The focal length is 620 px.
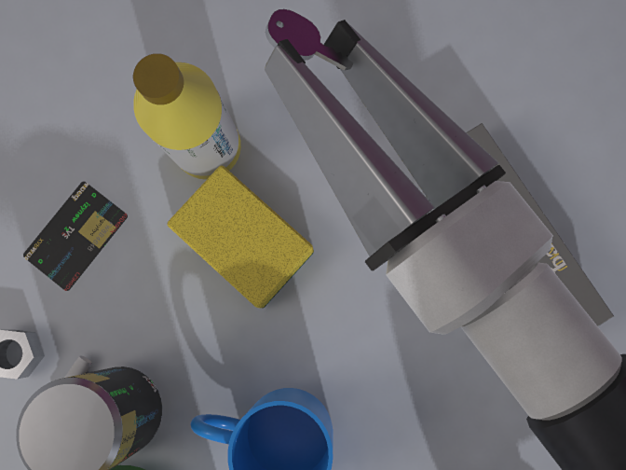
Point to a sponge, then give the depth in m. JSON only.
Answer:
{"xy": [240, 237], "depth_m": 0.517}

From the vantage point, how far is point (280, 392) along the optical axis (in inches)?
19.72

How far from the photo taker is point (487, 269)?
0.884 feet

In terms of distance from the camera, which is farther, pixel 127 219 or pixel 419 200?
pixel 127 219

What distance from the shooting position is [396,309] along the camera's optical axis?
53.7 centimetres

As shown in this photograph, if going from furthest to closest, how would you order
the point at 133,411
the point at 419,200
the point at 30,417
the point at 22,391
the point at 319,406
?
the point at 22,391 > the point at 319,406 > the point at 133,411 > the point at 30,417 > the point at 419,200

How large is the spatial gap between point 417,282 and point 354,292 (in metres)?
0.270

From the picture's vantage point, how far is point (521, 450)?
1.700 ft

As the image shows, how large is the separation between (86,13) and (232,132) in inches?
8.03

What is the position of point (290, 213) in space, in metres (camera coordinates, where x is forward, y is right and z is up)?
(0.552, -0.020, 0.019)

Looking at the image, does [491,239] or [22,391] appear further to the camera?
[22,391]

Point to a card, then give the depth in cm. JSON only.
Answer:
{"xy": [74, 236], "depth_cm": 55.4}

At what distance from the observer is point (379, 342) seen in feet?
1.751

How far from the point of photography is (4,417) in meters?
0.536

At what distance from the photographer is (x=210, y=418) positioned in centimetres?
49.5

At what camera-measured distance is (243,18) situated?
1.896 feet

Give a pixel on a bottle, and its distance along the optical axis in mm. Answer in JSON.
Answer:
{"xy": [184, 116], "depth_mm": 428}

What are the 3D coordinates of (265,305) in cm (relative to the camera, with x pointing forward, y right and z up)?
(53.1, -4.1, -6.0)

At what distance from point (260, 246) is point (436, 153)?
0.236 m

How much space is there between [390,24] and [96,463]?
1.433ft
